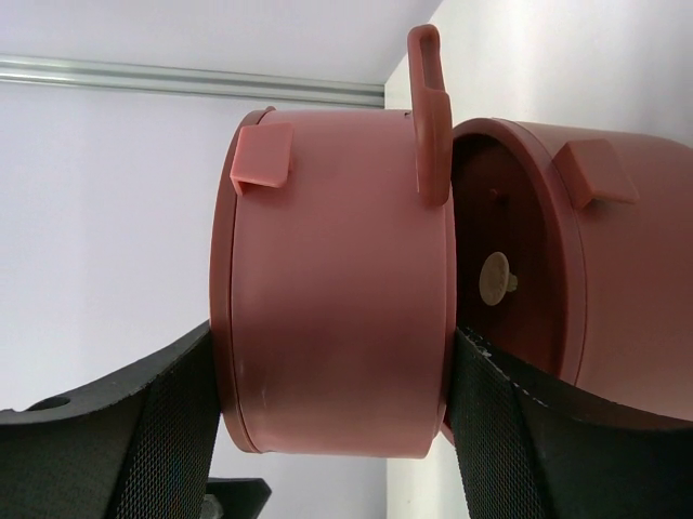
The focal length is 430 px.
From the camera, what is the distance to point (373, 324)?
11.0cm

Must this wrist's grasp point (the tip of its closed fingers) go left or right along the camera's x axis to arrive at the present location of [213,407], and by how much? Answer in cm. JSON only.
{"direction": "left", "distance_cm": 3.4}

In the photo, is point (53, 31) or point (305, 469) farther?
point (305, 469)

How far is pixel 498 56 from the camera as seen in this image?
33.3 cm

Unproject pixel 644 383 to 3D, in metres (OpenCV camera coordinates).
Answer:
(0.090, 0.036, 0.127)

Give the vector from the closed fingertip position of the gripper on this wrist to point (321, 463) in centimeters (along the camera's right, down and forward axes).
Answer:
(-3.7, 30.2, 53.0)

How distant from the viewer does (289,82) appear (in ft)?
2.150

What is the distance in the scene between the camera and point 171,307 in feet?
2.086

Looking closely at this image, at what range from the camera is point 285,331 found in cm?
11.1

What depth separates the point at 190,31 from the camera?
51.2 cm

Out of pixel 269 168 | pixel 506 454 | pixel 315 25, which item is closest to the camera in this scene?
pixel 506 454

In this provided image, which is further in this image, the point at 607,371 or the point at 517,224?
the point at 517,224

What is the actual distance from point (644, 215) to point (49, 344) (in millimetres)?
709

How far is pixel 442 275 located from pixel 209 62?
60.5 centimetres

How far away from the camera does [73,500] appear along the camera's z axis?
61mm

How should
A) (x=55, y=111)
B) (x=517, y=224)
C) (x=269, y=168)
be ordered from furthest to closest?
(x=55, y=111) > (x=517, y=224) > (x=269, y=168)

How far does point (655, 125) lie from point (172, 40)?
54.2 centimetres

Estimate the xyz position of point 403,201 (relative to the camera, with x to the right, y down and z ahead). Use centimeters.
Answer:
(1.5, -1.6, 11.4)

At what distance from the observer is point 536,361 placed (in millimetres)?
135

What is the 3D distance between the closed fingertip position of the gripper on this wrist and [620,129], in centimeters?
18.5

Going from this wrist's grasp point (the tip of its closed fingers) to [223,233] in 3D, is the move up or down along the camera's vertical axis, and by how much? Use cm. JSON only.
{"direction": "up", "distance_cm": 2.8}

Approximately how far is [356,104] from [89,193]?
430 millimetres

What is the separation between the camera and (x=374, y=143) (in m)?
0.122

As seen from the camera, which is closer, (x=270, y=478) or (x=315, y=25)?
(x=315, y=25)

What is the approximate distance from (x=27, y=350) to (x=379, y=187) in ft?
2.222

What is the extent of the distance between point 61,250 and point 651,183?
692mm

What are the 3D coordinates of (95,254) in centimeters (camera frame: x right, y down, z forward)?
(-36.6, -1.2, 61.4)
